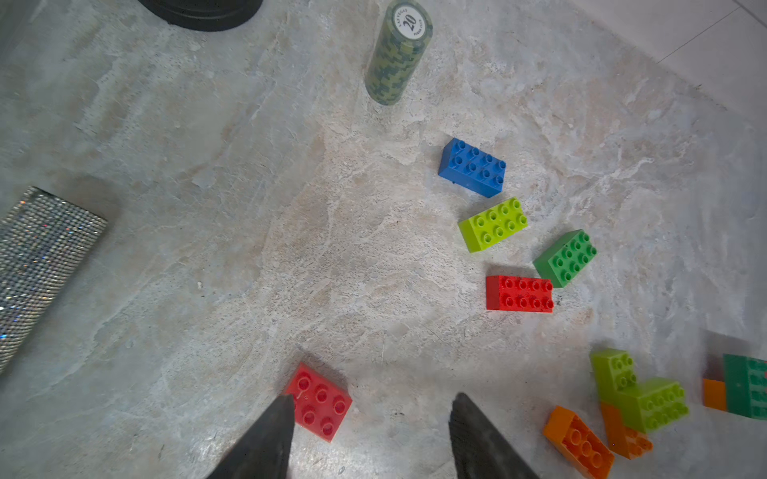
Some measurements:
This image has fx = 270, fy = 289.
the blue brick at column 469, row 167 to the block at column 515, row 293 dist: 4.8 inches.
length of the green brick at column 496, row 223: 2.6 inches.
the block at column 515, row 293 length: 2.6 inches.
max dimension of the blue brick at column 469, row 167: 2.6 inches.
the green brick at column 496, row 223 - width: 1.2 inches.
line length the orange brick at column 579, row 444 to the green brick at column 496, row 223: 8.1 inches.
the green brick at column 496, row 223 z distance from camera: 10.2 inches.
